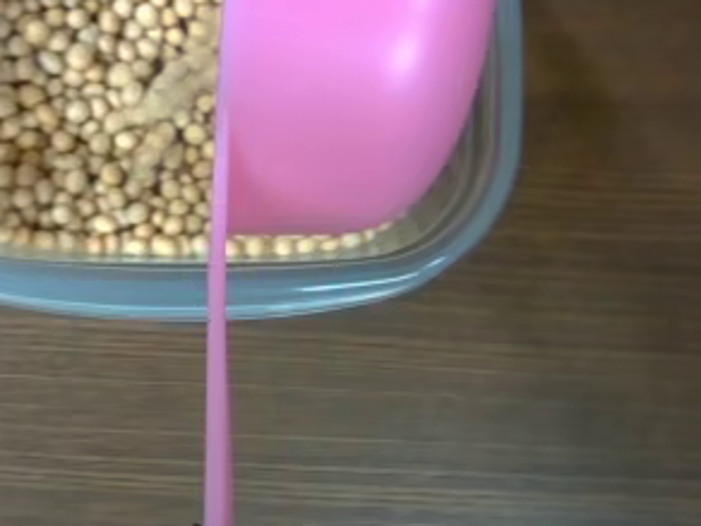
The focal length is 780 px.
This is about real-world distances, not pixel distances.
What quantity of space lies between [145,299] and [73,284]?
0.017 meters

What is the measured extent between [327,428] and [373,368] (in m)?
0.025

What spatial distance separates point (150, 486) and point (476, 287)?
129 millimetres

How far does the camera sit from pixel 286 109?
0.354 ft

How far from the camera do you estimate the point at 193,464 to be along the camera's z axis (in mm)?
247

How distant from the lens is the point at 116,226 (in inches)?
8.51

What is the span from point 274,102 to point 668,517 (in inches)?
9.91

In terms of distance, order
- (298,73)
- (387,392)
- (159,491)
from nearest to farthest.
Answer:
(298,73) → (159,491) → (387,392)

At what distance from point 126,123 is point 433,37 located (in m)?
0.139

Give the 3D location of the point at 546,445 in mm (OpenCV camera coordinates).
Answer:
(66, 64, 283)

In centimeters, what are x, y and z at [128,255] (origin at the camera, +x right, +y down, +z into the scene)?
(-6.4, -0.2, 21.6)

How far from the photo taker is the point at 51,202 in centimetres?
21.0

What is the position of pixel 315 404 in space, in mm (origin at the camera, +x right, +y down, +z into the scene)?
(-12, 47, 260)

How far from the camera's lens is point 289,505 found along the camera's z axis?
0.256 m

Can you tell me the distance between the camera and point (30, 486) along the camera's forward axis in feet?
0.760

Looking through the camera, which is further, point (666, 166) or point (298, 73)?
point (666, 166)

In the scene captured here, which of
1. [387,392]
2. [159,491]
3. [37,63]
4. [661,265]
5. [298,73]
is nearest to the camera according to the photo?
[298,73]

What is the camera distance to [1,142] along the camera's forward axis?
0.675ft

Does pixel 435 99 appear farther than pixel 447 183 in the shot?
No

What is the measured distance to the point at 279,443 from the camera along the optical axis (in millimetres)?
256

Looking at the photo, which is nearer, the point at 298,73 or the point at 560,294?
the point at 298,73

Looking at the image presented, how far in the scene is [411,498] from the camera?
26.8 centimetres

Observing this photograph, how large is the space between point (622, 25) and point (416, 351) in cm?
13.7
